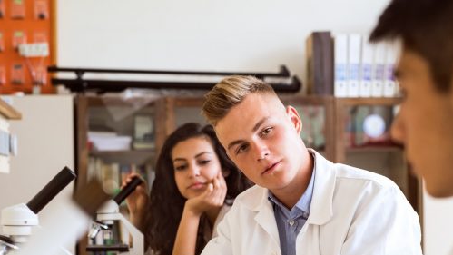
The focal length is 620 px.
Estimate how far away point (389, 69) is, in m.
3.998
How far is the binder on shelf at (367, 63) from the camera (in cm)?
400.4
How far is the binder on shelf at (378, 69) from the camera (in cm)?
400.0
